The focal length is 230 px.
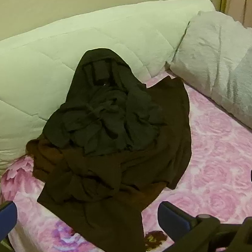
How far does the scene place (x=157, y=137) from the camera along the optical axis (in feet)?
2.395

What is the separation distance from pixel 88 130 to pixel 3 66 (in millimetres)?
339

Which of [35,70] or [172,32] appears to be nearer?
[35,70]

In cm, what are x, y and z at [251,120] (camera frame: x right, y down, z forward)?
(53.3, -4.0, 85.2)

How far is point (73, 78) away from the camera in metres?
0.768

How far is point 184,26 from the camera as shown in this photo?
1.115 meters

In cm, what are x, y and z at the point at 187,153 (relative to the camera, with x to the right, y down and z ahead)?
(20.8, 8.7, 74.1)

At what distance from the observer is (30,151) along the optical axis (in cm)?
72.7

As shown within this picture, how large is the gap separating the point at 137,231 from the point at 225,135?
0.535 meters

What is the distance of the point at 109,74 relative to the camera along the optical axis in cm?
82.8

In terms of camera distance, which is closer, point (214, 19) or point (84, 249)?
point (84, 249)

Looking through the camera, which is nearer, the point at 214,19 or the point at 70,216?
the point at 70,216

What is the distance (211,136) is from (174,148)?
0.219 m

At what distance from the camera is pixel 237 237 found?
0.068 meters

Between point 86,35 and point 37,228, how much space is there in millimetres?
671

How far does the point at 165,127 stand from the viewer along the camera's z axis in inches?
30.28

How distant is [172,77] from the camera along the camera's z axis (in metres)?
1.121
